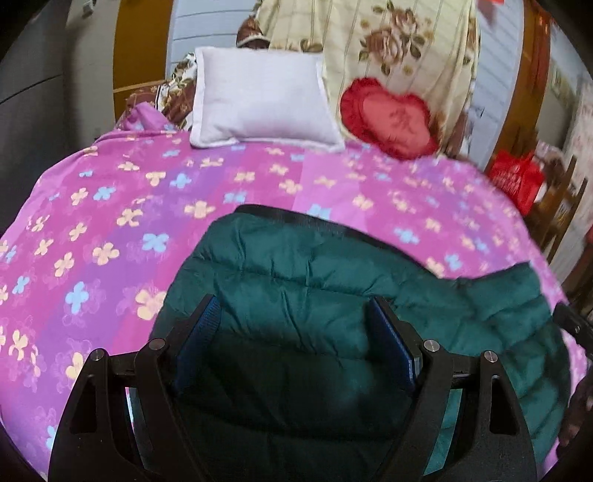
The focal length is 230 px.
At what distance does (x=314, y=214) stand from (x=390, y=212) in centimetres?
14.4

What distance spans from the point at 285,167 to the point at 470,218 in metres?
0.460

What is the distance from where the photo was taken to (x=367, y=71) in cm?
66.3

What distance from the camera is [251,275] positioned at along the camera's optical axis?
0.449 ft

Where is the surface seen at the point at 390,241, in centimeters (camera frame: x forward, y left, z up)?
(31.2, -14.1, 0.4)

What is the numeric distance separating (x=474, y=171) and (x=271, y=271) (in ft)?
3.569

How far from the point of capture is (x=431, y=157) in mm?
755

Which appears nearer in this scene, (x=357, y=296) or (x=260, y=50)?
(x=357, y=296)

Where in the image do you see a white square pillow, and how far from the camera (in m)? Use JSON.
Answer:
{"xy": [259, 100], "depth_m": 0.495}

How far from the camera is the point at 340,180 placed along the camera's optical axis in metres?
0.423

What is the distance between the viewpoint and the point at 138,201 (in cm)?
28.9

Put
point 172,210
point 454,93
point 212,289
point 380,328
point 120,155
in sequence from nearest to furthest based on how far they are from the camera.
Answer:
point 380,328 → point 212,289 → point 172,210 → point 120,155 → point 454,93

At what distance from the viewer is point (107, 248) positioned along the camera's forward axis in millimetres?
216

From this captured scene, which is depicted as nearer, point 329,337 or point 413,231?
point 329,337

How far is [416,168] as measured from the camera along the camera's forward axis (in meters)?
0.645

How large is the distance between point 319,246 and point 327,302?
0.039 meters

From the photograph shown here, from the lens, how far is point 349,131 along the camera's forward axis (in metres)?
0.755

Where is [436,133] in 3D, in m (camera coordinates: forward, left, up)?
(0.766, -0.621, 0.479)
